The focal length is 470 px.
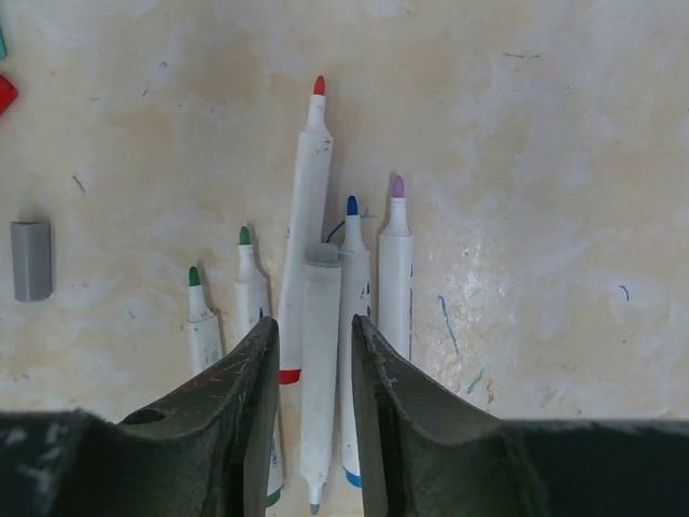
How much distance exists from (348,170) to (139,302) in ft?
0.319

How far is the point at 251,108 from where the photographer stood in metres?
0.169

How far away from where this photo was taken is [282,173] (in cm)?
17.3

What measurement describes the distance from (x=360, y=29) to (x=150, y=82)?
7.9 cm

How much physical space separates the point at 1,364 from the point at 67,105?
11.1 centimetres

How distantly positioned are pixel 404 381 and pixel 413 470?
1.51 inches

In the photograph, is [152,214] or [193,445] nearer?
[193,445]

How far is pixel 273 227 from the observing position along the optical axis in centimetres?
17.6

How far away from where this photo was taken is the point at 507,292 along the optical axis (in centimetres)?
17.7

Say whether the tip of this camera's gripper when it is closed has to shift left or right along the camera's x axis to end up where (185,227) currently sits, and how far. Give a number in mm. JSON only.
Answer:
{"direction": "left", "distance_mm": 52}

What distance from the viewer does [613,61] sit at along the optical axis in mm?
164

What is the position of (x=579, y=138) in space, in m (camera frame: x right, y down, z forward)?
(0.084, -0.043, 0.168)

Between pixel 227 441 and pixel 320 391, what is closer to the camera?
pixel 227 441

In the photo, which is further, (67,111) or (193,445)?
(67,111)

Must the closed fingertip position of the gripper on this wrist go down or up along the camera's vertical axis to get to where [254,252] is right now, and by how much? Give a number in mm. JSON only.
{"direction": "up", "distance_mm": 24}

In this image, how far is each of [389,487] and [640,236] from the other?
0.149 metres

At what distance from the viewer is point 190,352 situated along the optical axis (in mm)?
182

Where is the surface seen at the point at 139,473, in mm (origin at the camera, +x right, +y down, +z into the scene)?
(-20, 21, 44)

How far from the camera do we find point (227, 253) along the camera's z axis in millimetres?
178

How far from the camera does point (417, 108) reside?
16.8 cm

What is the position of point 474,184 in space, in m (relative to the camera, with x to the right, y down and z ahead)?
(0.047, -0.027, 0.172)

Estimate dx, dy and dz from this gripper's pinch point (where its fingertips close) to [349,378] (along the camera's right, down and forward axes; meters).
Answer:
(0.011, 0.024, 0.027)

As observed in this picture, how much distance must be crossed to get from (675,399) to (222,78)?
0.210 meters

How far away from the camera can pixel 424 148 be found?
170 mm

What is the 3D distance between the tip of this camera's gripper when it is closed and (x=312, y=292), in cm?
2.2
